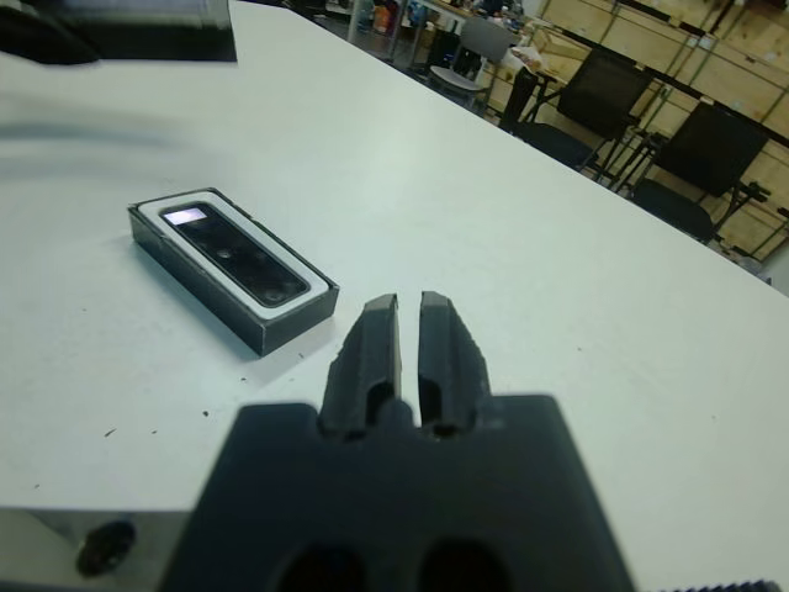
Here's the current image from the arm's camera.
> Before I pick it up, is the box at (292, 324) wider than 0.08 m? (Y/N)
N.
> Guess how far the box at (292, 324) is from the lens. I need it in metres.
0.178
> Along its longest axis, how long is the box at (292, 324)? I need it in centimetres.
10.7
